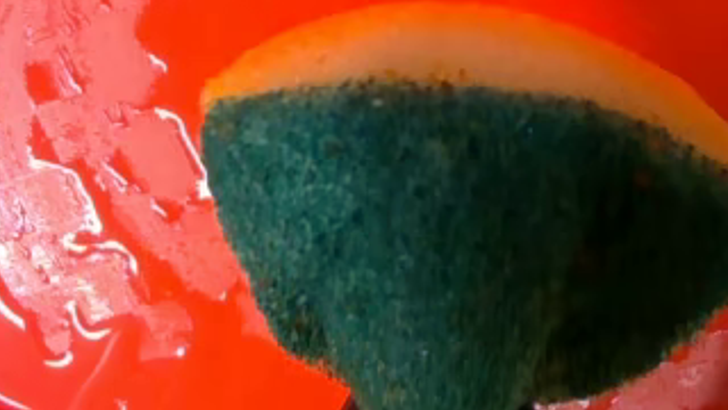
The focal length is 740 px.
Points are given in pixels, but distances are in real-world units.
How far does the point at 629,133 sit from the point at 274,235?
0.116ft

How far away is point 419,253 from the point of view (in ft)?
0.22

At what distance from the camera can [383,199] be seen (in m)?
0.07

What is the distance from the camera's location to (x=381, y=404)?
0.07 m

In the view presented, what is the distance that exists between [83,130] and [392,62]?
113mm

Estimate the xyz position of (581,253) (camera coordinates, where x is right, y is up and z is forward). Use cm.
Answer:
(2.1, -0.5, 6.9)

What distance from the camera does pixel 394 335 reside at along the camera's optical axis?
0.07 m

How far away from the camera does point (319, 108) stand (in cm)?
7.0

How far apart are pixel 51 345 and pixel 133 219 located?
0.126 ft

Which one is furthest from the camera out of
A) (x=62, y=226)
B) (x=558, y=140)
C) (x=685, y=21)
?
(x=62, y=226)

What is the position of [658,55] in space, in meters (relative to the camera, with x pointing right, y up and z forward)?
(0.064, 0.032, 0.153)

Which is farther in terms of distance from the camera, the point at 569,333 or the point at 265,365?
the point at 265,365

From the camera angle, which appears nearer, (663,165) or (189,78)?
(663,165)

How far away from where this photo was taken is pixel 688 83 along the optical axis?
155 millimetres

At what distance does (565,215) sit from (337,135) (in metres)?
0.02

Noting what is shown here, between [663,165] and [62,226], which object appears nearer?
[663,165]

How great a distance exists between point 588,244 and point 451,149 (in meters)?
0.02

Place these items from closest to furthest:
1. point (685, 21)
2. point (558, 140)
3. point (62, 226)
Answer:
point (558, 140)
point (685, 21)
point (62, 226)

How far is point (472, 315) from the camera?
0.217 ft

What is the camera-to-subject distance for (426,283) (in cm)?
6.6

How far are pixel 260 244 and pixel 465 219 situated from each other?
0.070 feet

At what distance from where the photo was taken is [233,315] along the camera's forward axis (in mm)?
180

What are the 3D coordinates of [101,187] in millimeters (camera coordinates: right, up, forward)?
(-57, 4, 169)
